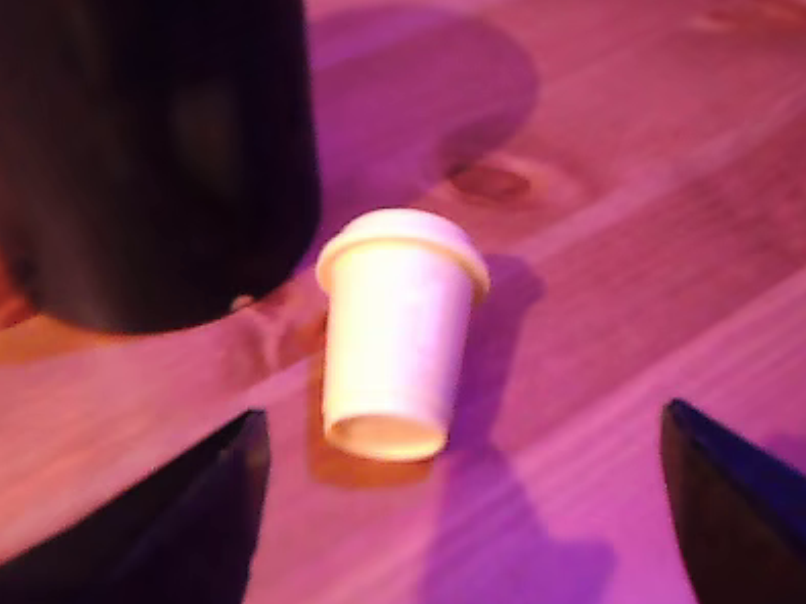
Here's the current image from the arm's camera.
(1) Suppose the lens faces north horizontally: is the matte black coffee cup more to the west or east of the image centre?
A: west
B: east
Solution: A
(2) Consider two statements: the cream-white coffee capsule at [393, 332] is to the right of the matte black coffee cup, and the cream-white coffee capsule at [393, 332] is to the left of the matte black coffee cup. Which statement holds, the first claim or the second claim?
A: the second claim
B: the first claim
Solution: B
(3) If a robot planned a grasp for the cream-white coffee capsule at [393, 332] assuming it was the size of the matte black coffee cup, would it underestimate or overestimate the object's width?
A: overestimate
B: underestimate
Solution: A
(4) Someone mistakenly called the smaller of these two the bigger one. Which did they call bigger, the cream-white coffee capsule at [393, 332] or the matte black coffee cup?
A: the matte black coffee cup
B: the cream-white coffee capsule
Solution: B
